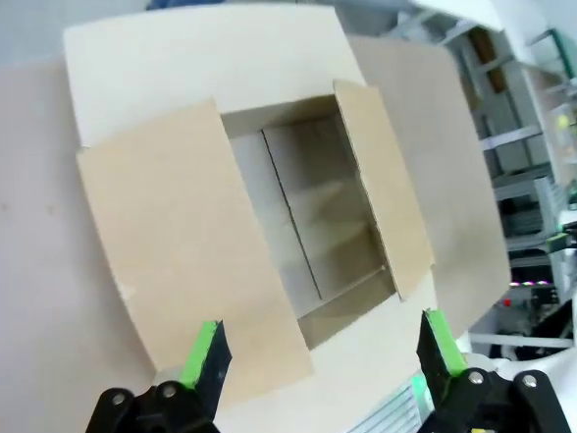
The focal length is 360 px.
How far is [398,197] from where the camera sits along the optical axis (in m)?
0.39

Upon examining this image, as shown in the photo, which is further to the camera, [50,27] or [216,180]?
[50,27]

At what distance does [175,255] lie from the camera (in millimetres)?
266

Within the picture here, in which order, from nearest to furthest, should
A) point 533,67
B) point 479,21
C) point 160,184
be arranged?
1. point 160,184
2. point 479,21
3. point 533,67

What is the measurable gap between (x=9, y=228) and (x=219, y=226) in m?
0.25

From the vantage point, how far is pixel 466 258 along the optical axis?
64.7 cm

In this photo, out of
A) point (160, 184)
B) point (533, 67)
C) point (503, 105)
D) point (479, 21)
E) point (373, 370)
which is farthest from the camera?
point (503, 105)

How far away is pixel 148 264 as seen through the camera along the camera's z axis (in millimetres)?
263

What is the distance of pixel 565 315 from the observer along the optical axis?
165.2 cm

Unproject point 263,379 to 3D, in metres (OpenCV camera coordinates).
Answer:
(-0.021, 0.136, 0.277)

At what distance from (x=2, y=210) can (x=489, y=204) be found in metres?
0.87

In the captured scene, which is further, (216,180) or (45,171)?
(45,171)

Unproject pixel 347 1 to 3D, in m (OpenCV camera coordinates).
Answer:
(0.343, -1.264, 1.811)

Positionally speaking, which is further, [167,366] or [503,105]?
[503,105]

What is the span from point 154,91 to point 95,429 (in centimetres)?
29.0

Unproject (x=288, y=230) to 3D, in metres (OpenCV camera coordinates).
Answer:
(-0.001, 0.018, 0.456)

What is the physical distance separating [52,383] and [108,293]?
12.6 centimetres

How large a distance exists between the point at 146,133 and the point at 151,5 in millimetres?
1331

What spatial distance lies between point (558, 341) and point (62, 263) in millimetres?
2002

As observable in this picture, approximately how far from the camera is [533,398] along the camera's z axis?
0.07 m

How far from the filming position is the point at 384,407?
0.68 metres

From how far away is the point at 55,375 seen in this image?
0.30m

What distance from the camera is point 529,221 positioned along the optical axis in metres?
2.00
